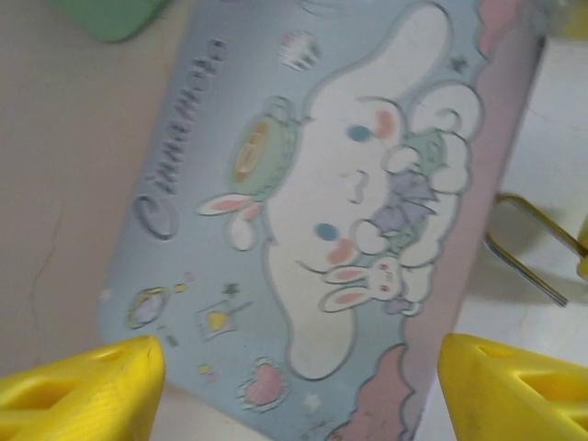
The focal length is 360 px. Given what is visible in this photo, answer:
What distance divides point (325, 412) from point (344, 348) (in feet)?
0.073

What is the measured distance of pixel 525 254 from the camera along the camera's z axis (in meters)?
0.167

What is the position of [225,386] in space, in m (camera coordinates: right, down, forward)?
(-0.025, 0.059, 0.128)

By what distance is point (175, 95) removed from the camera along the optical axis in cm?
14.4

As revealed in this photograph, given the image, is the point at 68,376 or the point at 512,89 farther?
the point at 512,89

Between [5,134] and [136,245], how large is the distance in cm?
23.6

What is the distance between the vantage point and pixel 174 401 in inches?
8.56

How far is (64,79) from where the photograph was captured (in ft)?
0.893

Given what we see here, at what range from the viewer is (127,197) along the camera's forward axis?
0.243m

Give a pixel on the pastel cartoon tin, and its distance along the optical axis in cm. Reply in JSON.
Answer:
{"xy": [303, 184], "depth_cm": 15.0}

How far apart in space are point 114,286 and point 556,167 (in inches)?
7.98

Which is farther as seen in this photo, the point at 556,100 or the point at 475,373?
the point at 556,100

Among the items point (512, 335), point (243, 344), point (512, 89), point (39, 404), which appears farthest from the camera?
point (512, 335)

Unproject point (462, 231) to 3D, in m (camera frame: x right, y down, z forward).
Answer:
(0.051, 0.004, 0.108)

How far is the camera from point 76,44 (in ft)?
0.891

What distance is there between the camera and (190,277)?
5.34 inches

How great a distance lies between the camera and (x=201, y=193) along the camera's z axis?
138 millimetres

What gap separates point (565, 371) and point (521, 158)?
0.426 ft
